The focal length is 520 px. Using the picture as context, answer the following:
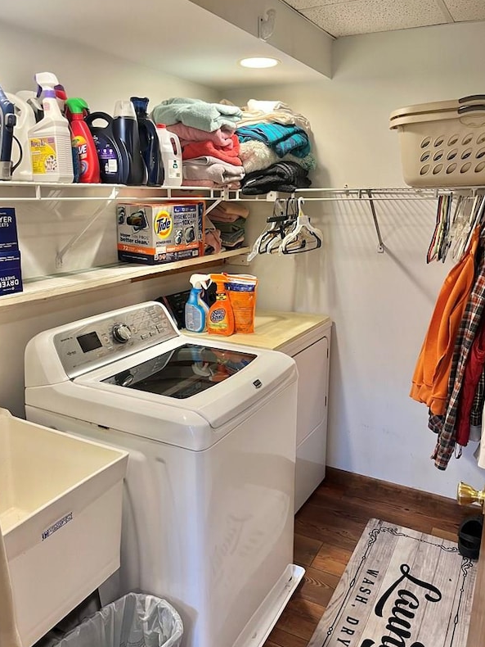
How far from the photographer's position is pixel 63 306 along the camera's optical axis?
6.42 ft

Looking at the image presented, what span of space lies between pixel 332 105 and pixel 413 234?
73 centimetres

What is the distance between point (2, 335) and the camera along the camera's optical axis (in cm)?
174

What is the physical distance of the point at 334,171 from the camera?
256cm

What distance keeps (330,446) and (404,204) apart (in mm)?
1319

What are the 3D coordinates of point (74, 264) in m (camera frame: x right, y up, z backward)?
(-0.64, 0.22, -1.99)

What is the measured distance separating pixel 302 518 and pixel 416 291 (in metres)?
1.21

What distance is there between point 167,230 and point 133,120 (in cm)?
44

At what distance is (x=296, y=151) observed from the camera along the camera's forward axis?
8.01 ft

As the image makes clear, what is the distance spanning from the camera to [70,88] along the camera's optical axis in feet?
6.06

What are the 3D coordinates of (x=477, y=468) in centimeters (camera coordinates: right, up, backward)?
(111, -69, -249)

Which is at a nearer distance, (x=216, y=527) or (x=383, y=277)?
(x=216, y=527)

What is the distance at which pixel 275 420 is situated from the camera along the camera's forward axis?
1.78m

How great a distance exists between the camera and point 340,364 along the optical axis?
273 cm

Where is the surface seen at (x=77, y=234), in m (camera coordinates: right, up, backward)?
(-0.62, 0.33, -1.97)

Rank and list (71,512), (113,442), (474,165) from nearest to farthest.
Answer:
1. (71,512)
2. (113,442)
3. (474,165)

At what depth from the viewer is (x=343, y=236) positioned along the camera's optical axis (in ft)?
8.48

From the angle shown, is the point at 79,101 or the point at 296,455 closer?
the point at 79,101

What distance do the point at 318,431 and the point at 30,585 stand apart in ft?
5.58

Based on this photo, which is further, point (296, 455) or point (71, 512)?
point (296, 455)

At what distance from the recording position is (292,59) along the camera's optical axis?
207 centimetres

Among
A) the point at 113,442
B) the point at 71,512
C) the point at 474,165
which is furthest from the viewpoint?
the point at 474,165

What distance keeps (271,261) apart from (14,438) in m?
1.62
